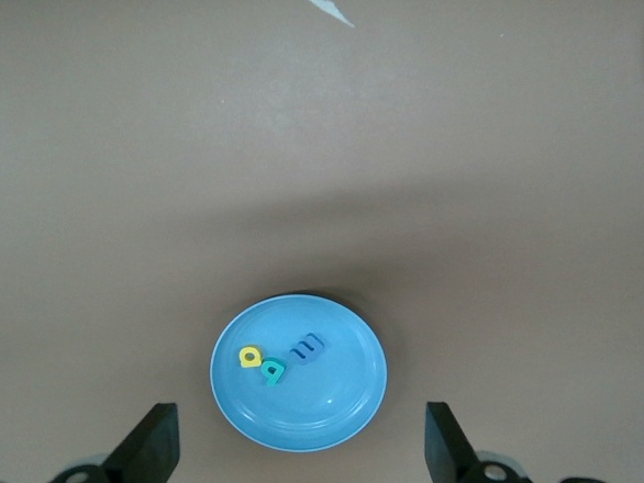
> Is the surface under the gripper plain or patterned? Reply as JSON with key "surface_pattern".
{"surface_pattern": "plain"}
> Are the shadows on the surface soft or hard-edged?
mostly soft
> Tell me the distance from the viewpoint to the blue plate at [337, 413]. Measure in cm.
Estimated at 49.9 centimeters.
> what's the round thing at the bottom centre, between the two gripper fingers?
a blue plate
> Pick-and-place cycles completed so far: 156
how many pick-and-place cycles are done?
156 cycles
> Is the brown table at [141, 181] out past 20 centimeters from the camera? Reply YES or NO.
YES
